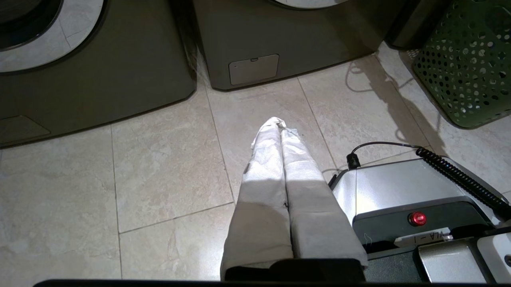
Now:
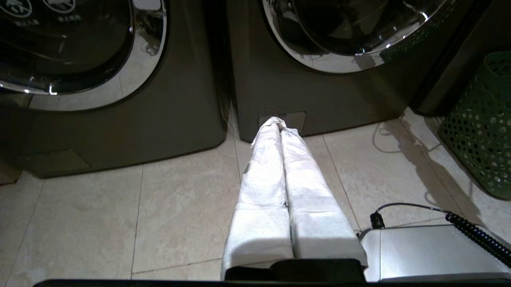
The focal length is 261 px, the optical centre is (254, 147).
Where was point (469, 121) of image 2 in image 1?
[442, 53]
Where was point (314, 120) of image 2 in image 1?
[288, 62]
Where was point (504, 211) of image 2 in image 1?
[466, 139]
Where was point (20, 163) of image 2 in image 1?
out of view
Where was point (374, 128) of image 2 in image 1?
[347, 66]
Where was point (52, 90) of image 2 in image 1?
out of view
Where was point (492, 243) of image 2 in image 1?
[455, 172]
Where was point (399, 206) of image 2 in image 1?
[373, 145]
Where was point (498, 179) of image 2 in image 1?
[463, 110]
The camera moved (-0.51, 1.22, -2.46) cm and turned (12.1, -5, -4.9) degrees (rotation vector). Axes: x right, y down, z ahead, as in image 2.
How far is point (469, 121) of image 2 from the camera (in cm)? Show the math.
Same point in image 1: (442, 53)
Lens distortion: small
With the camera's turn undone = (442, 53) rotated by (-12.1, 5, 4.9) degrees = (474, 125)
Disparity in x = 474 - 469 = 5 px, too small to triangulate
Estimated depth ≈ 85.9 cm
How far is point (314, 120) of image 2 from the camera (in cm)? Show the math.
Same point in image 1: (288, 62)
Lens distortion: small
With the camera's turn undone = (288, 62) rotated by (-12.1, 5, 4.9) degrees = (314, 123)
Disparity in y = 123 - 120 = 3 px, too small to triangulate
Estimated depth ≈ 95.9 cm
